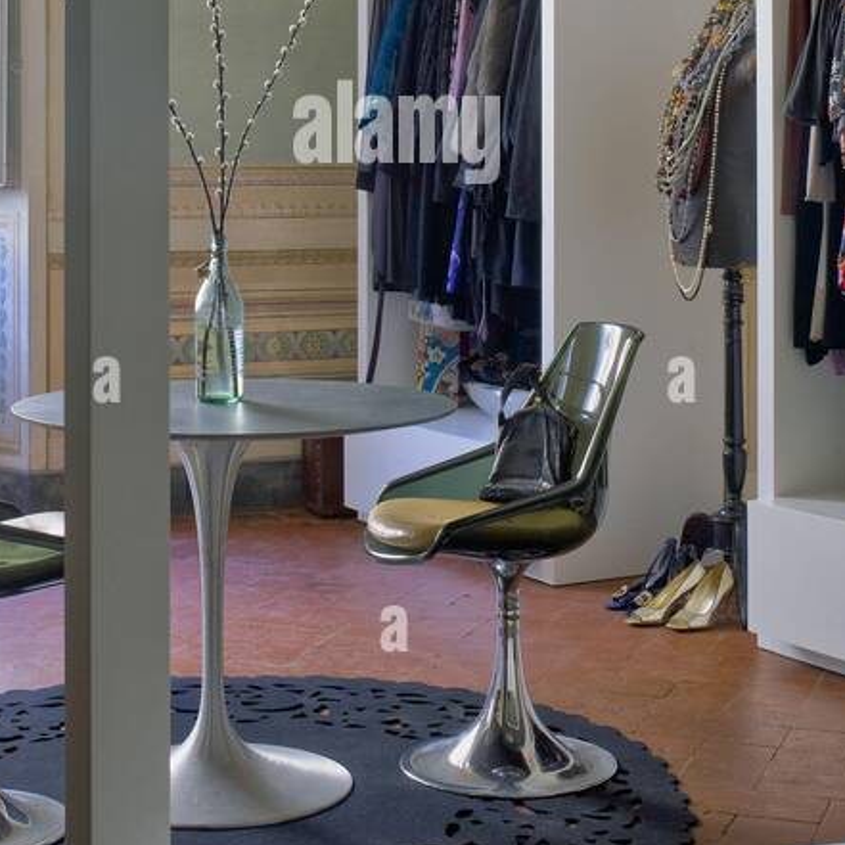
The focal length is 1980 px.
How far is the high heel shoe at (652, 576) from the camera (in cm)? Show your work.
Edge pixels: (610, 612), (683, 541)
True size parallel to the image plane ≈ 27.5 cm
Apparent size = √((683 - 610)² + (612 - 541)²) = 102 px
Distance = focal length · true size / apparent size = 1980 · 27.5 / 102 = 533.8 cm
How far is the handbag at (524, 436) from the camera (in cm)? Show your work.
Edge pixels: (538, 385), (512, 501)
True size parallel to the image plane ≈ 24.7 cm
Apparent size = √((538 - 512)² + (501 - 385)²) = 119 px
Distance = focal length · true size / apparent size = 1980 · 24.7 / 119 = 411.0 cm
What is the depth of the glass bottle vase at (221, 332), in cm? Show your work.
Edge pixels: (216, 241), (220, 406)
True size parallel to the image plane ≈ 32.9 cm
Apparent size = √((220 - 216)² + (406 - 241)²) = 165 px
Distance = focal length · true size / apparent size = 1980 · 32.9 / 165 = 394.8 cm
